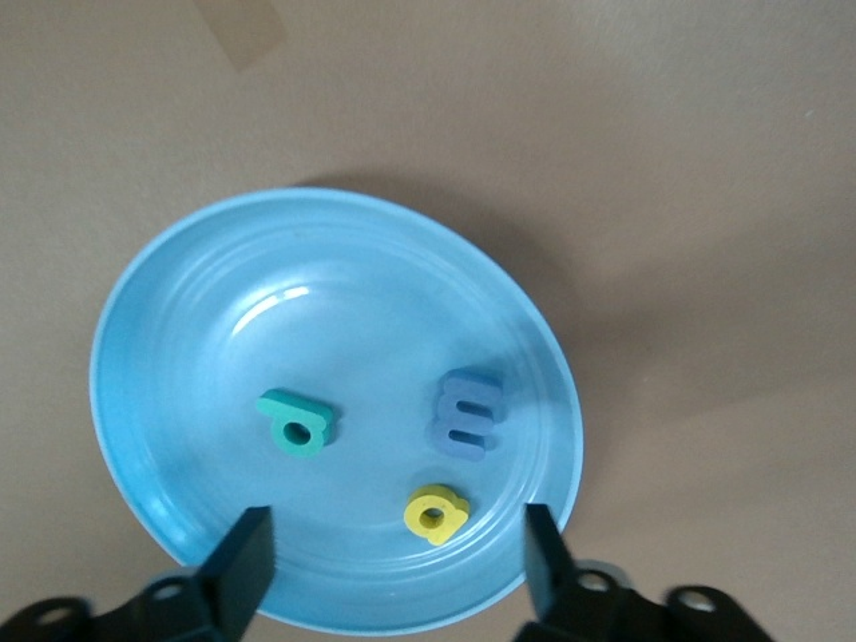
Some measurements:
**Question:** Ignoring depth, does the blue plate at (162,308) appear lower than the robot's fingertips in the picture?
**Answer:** No.

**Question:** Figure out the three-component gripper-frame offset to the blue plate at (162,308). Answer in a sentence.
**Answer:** Measured from the fingertips in the gripper frame, the blue plate at (162,308) lies 3.8 inches left, 2.6 inches up and 1.8 inches forward.

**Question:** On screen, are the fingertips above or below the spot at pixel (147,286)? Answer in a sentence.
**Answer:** In the photo, the fingertips are below the spot at pixel (147,286).

